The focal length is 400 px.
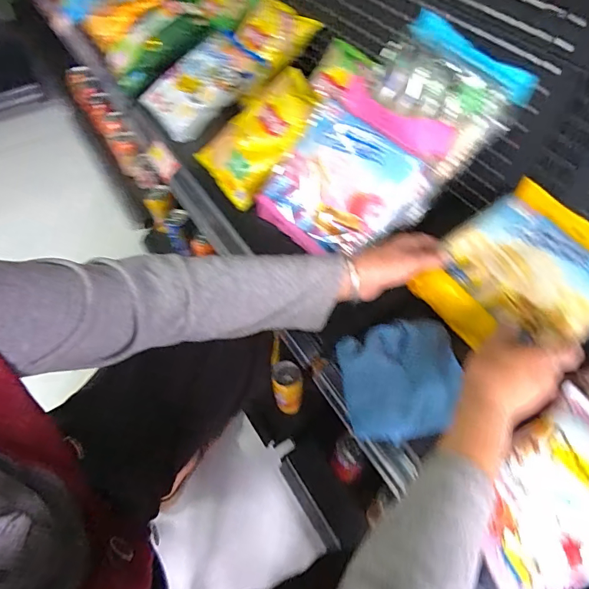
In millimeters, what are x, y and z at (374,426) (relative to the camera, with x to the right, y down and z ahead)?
(91, 149, 454)

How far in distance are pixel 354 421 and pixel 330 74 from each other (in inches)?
22.36

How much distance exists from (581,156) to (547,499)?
0.387m

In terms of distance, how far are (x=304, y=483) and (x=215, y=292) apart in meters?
0.468

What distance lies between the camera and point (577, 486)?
0.360 meters

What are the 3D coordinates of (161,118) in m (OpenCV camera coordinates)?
(-0.249, -0.329, 0.753)

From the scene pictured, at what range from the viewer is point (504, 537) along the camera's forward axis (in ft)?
1.232

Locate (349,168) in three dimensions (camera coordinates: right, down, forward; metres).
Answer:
(0.073, -0.167, 0.532)

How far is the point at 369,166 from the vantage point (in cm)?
52.2

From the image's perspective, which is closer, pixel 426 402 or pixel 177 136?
pixel 426 402

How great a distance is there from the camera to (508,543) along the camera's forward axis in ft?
1.222

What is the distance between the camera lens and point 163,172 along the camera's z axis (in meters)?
0.736

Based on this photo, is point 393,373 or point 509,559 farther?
point 393,373

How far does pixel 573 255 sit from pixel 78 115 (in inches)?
56.06

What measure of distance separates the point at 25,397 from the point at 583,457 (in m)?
0.492

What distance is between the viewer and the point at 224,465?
0.828m

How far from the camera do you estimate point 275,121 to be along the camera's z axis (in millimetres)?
641

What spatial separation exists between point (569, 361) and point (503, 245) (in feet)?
0.543

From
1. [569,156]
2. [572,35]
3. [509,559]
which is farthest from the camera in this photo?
[569,156]

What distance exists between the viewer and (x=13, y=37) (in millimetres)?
1405

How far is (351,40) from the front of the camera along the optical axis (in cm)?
69.7

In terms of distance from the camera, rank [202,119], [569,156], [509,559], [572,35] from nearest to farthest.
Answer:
1. [509,559]
2. [572,35]
3. [569,156]
4. [202,119]
